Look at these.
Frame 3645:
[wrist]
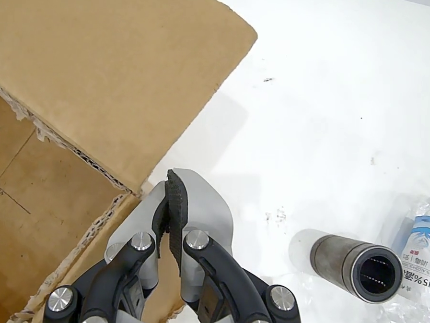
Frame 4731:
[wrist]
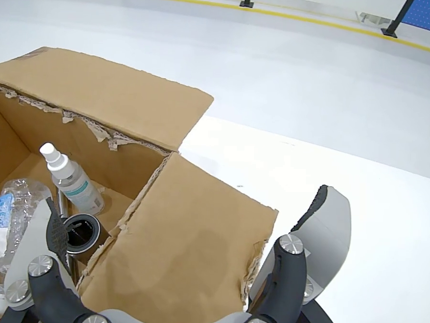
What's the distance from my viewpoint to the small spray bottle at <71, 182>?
29.9 centimeters
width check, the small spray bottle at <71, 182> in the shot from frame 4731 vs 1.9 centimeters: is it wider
yes
